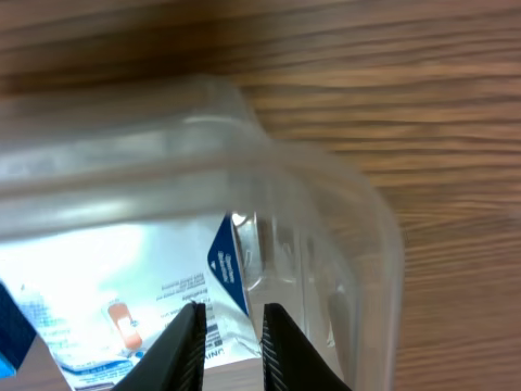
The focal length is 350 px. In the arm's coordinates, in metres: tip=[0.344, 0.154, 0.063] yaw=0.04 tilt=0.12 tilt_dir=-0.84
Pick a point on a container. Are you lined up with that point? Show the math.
Container: at (32, 166)
Spot straight below the gripper: (216, 198)
Gap right in the image ≈ -0.075 m
Gap up in the image ≈ 0.015 m
Image right, in the arm's axes = (cos(yaw), sin(yaw)) = (cos(0.04), sin(0.04)) = (0.999, 0.040)
Image up, in the arm's axes = (-sin(yaw), cos(yaw)) = (-0.040, 0.999)
Move = gap right × image right + gap up × image up = -0.075 × (0.999, 0.040) + 0.015 × (-0.040, 0.999) = (-0.076, 0.012) m
Target = tip + move = (0.344, 0.154) + (-0.076, 0.012) = (0.268, 0.166) m
Length of the move = √((-0.076)² + 0.012²) = 0.077 m
Lined up (within 0.02 m)? 0.077 ≥ 0.02, so no
